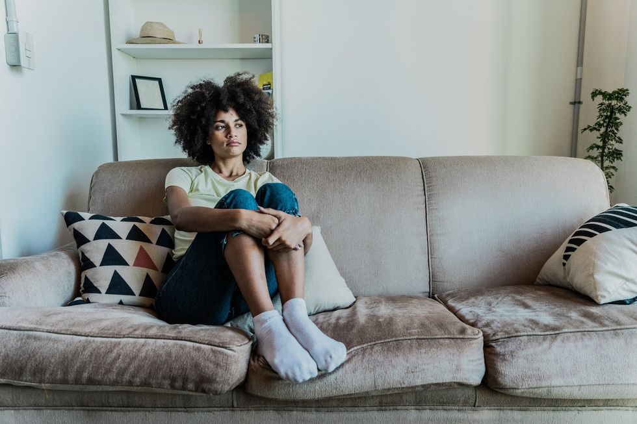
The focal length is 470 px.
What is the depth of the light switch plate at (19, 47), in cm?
160.4
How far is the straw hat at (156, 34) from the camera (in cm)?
231.1
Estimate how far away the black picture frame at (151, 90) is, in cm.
247.1
